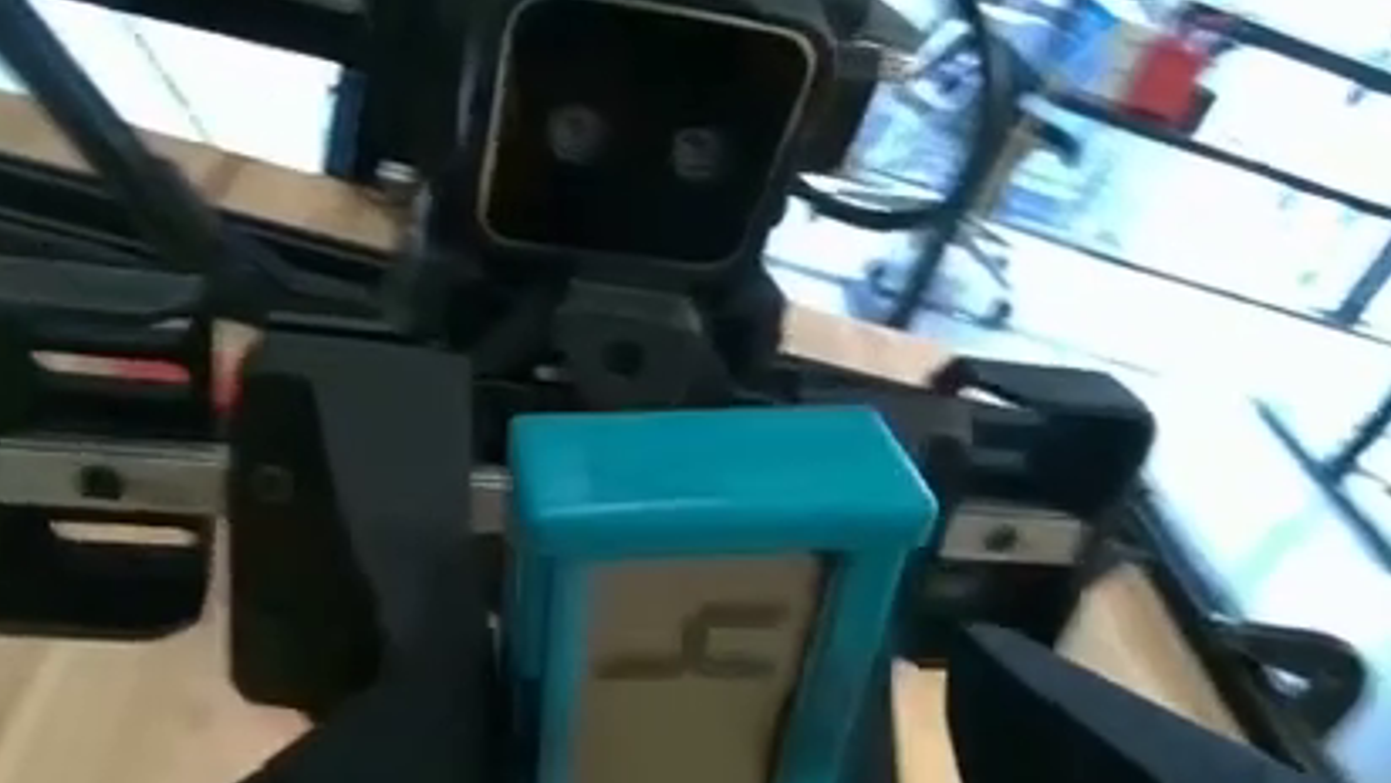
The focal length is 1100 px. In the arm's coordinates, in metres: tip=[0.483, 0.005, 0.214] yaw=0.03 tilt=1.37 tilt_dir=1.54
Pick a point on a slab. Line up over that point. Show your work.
Slab: at (703, 683)
Spot straight below the gripper: below the image
Gap right in the image ~ -0.006 m
Gap up in the image ~ -0.009 m (measured parallel to the ground, though from here the point appears above the landing spot)
Image right, in the arm's axes = (cos(yaw), sin(yaw)) = (cos(0.03), sin(0.03)) = (1.000, 0.030)
Image up, in the arm's axes = (-sin(yaw), cos(yaw)) = (-0.030, 1.000)
Move = gap right * image right + gap up * image up = -0.006 * (1.000, 0.030) + (-0.009) * (-0.030, 1.000) = (-0.006, -0.009) m
Target = tip + move = (0.483, 0.005) + (-0.006, -0.009) = (0.477, -0.004) m
Distance to move = sqrt((-0.006)**2 + (-0.009)**2) = 0.011 m
Lined up before moving (within 0.02 m)? 0.011 < 0.02, so yes
